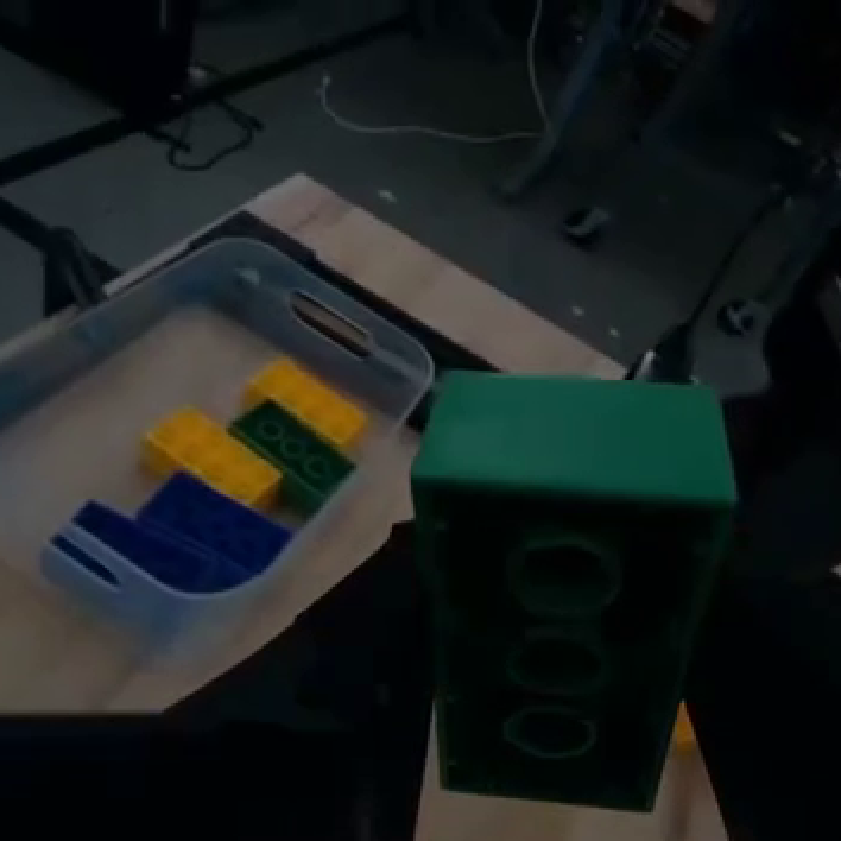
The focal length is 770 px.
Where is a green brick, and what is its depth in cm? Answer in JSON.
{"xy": [573, 476], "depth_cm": 7.6}
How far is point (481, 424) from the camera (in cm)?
8.2
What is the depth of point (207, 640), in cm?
35.1
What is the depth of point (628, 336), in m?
2.235
